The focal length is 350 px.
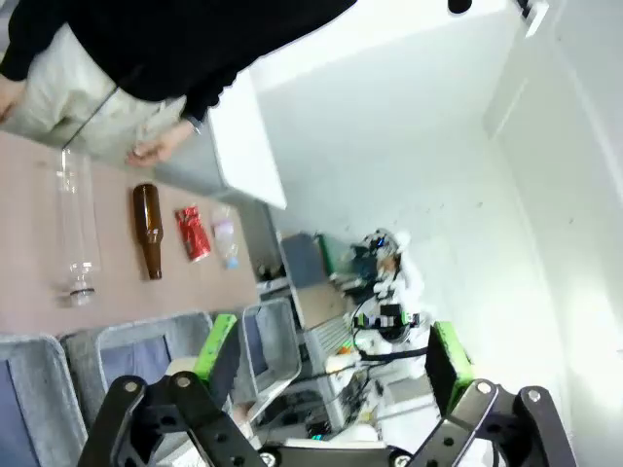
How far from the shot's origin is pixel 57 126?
0.603 metres

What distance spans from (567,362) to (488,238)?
63.82 inches

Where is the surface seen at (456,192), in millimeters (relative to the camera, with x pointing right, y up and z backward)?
(1526, 491, -3511)

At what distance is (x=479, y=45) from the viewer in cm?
212.6

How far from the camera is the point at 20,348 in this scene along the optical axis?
0.309 m

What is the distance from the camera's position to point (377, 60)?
216.9cm

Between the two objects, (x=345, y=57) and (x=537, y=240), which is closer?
(x=345, y=57)

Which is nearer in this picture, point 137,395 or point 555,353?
point 137,395

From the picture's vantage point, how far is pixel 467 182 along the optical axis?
11.406ft

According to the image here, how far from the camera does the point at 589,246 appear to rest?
2.171 m

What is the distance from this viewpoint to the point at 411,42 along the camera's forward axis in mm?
2032

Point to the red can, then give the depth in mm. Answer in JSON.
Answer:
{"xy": [193, 234], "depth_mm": 791}

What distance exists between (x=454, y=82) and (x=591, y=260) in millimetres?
1841

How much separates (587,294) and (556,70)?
71.79 inches

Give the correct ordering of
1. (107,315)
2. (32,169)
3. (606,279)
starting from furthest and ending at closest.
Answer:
(606,279), (107,315), (32,169)

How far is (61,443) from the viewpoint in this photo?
0.300 metres

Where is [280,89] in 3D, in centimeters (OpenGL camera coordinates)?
(-21.1, 101.8, -225.7)

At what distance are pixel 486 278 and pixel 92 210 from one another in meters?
3.632
